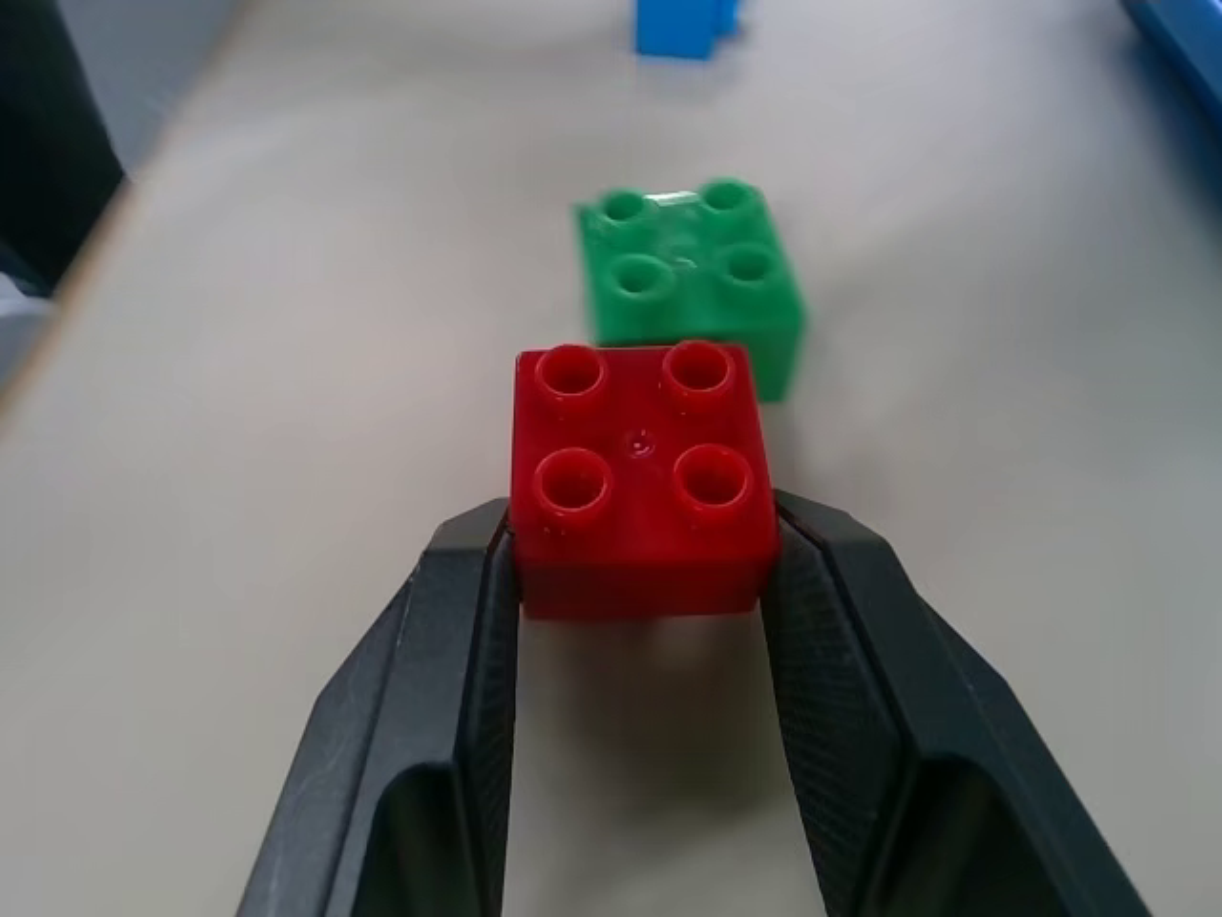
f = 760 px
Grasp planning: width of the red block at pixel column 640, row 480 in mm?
29 mm
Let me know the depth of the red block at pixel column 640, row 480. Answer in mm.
87 mm
